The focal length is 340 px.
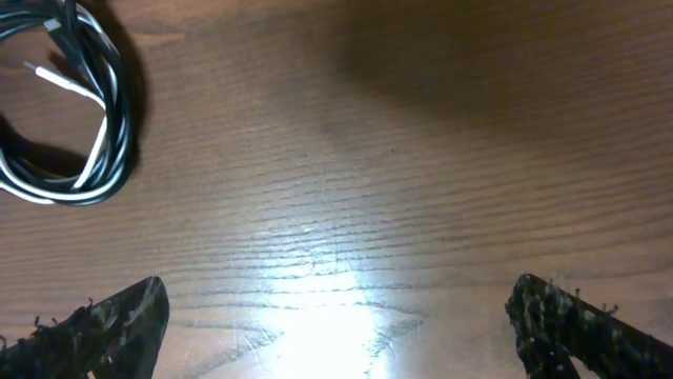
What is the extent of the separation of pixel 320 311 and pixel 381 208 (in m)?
0.072

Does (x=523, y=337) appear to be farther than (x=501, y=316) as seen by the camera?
No

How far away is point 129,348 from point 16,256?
0.720 feet

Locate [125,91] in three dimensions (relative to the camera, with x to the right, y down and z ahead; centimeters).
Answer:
(-11.8, -5.5, 19.1)

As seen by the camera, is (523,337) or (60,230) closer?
(523,337)

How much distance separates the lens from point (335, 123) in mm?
187

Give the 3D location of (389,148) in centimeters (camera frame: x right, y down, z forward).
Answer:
(3.1, -2.1, 18.6)

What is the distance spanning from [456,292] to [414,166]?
76 millimetres

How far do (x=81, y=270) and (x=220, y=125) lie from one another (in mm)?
136

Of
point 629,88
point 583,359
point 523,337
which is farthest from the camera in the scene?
point 629,88

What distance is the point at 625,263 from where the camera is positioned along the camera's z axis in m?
0.180

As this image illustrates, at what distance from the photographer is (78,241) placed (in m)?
0.217

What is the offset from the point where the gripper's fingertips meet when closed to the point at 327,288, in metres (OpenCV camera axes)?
(-0.003, 0.025, 0.107)

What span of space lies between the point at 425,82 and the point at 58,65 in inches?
8.40

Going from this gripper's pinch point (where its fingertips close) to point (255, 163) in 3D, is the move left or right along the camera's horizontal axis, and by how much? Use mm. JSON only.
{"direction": "left", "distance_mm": 45}

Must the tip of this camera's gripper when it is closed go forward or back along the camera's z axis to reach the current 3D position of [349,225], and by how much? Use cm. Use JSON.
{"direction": "forward", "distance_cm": 10.0}

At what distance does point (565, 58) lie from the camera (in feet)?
0.554

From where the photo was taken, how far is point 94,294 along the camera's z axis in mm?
222

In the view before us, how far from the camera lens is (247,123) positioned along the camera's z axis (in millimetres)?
193

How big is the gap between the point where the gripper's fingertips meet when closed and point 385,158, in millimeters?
109

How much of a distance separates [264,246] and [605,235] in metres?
0.187

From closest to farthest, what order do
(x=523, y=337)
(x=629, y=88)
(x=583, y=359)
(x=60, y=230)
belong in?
(x=583, y=359) < (x=523, y=337) < (x=629, y=88) < (x=60, y=230)

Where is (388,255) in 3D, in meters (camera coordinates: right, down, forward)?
(0.031, 0.038, 0.195)

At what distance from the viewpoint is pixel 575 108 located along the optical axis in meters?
0.172

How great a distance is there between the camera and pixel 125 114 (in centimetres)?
19.1

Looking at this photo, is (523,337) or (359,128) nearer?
(523,337)

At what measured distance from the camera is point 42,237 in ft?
0.721
